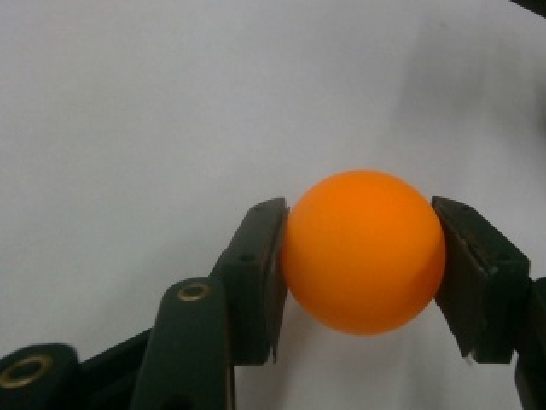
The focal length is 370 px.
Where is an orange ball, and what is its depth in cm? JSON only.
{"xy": [364, 245], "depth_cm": 6.6}
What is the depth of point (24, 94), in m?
0.144
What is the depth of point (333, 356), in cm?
12.2
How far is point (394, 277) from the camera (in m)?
0.067
